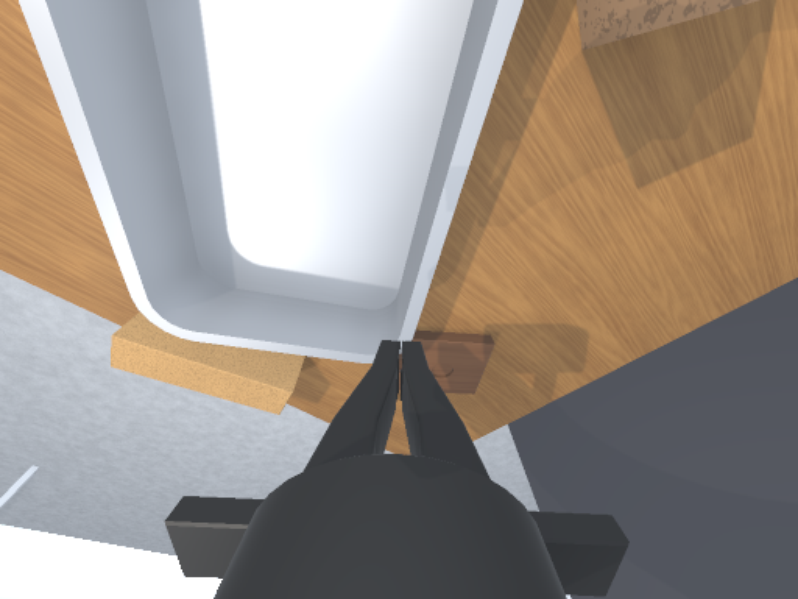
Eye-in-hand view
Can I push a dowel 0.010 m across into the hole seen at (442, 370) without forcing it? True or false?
true

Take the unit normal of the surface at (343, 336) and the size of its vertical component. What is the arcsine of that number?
0°

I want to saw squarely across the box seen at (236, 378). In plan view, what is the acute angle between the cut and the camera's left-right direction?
57°

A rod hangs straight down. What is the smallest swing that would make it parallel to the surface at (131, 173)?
0°

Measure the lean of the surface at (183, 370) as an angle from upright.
90°

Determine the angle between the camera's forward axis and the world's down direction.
35°

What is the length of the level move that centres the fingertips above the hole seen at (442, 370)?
0.114 m

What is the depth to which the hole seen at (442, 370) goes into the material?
0.003 m

